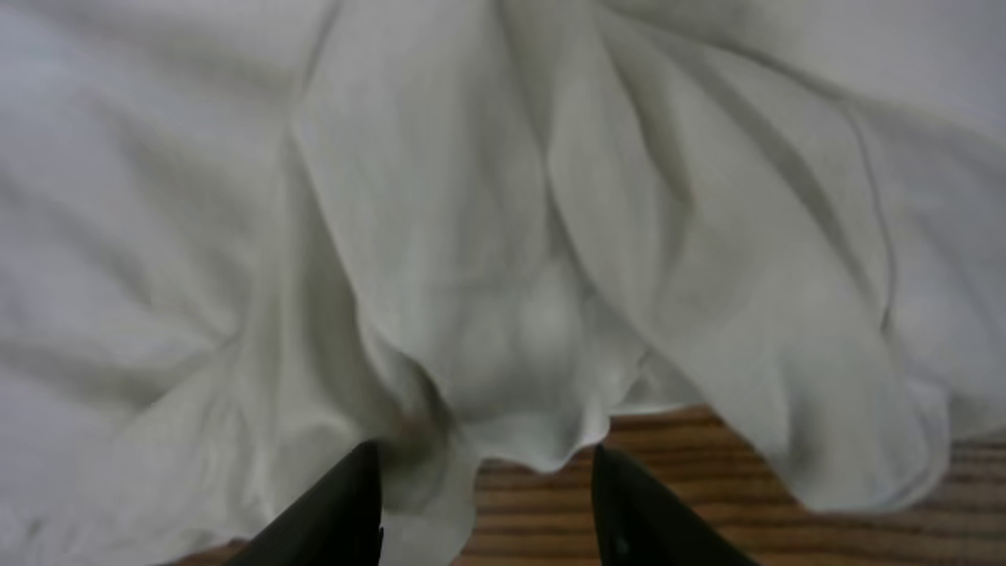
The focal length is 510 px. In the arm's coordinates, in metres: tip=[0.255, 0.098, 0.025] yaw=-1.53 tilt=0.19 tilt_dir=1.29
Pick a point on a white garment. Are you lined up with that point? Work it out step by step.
White garment: at (445, 227)
Spot straight below the gripper: (517, 395)
Offset right in the image ≈ -0.015 m
Offset up in the image ≈ 0.040 m
Image right, in the arm's axes = (cos(yaw), sin(yaw)) = (cos(-1.53), sin(-1.53)) = (0.041, -0.999)
Image up, in the arm's axes = (-sin(yaw), cos(yaw)) = (0.999, 0.041)
Move = offset right · image right + offset up · image up = -0.015 · (0.041, -0.999) + 0.040 · (0.999, 0.041) = (0.039, 0.017) m
Target = tip + move = (0.255, 0.098) + (0.039, 0.017) = (0.294, 0.115) m
Distance to move = √(0.039² + 0.017²) = 0.043 m
Lined up (within 0.02 m)? 0.043 ≥ 0.02, so no
